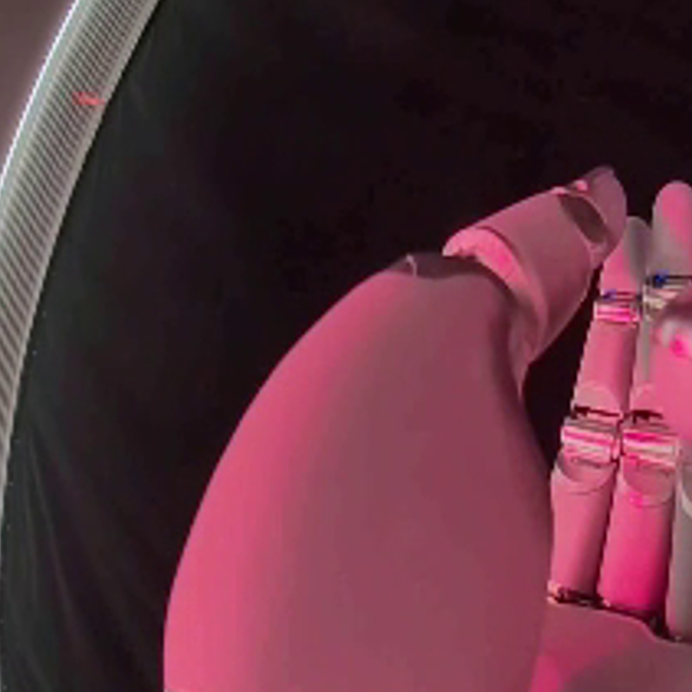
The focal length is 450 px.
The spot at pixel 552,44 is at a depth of 56.3 centimeters.
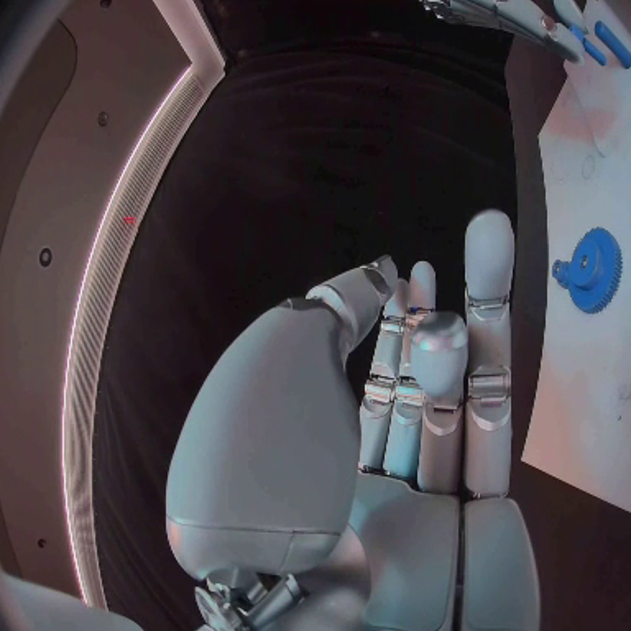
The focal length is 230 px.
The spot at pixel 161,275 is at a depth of 85.9 centimeters.
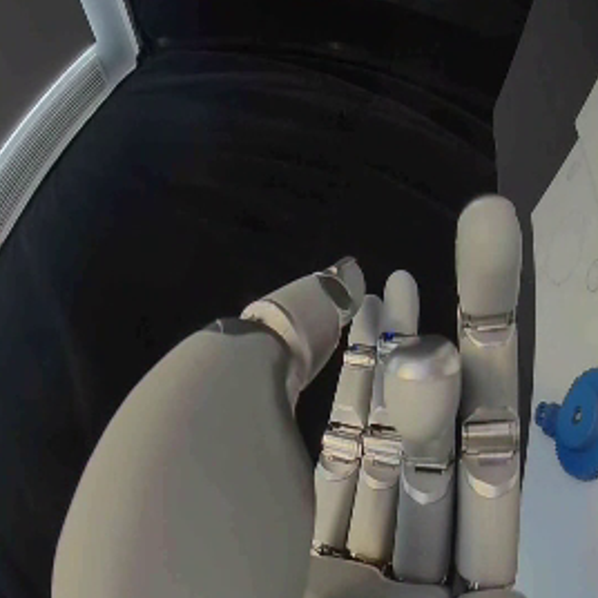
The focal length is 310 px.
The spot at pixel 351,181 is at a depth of 79.0 centimeters.
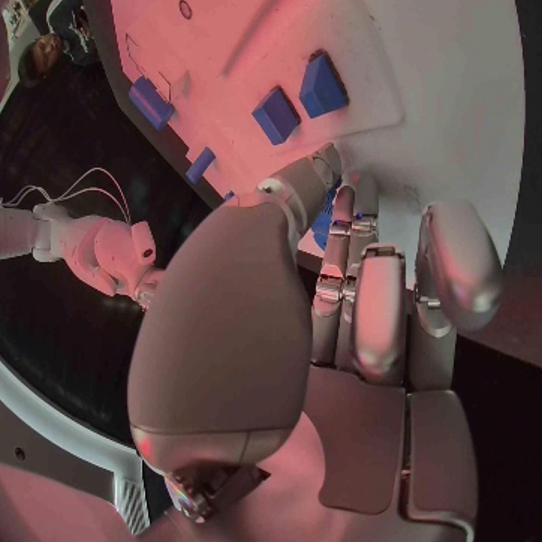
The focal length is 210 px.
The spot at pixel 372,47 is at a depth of 5.3 centimeters.
